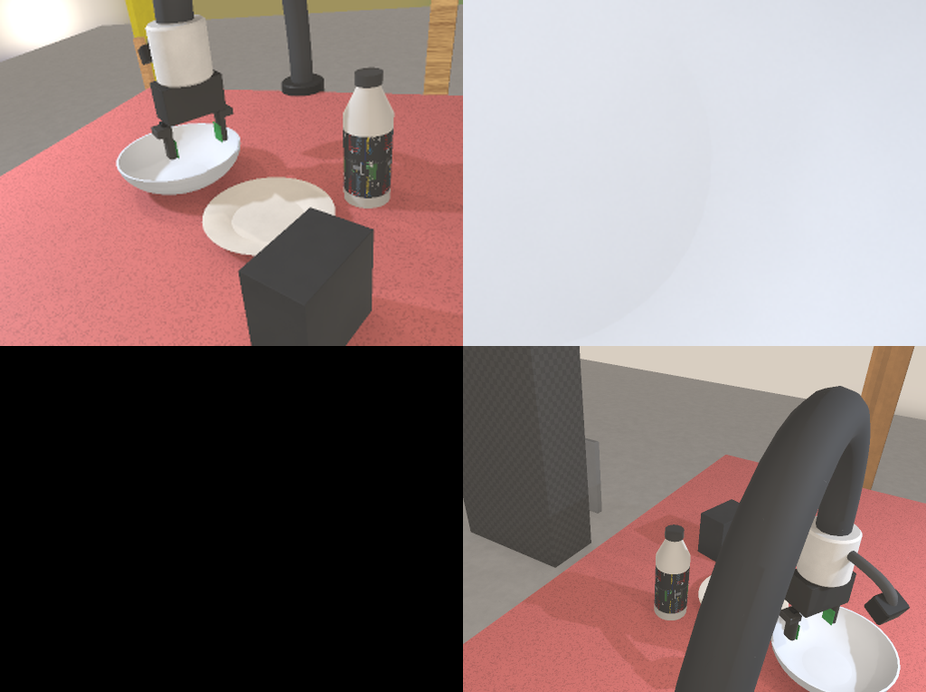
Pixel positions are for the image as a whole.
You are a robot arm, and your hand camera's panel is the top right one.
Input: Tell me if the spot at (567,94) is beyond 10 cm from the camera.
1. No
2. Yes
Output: 2. Yes
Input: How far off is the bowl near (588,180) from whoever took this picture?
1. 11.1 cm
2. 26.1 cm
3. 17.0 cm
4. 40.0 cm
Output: 3. 17.0 cm
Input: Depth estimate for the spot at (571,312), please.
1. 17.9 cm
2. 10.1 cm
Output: 1. 17.9 cm
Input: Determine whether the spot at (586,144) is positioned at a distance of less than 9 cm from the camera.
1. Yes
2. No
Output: 2. No
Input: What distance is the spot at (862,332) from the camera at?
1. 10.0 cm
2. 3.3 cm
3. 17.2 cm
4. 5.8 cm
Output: 3. 17.2 cm
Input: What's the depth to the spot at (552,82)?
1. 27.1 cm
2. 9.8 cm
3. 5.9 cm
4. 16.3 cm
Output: 4. 16.3 cm
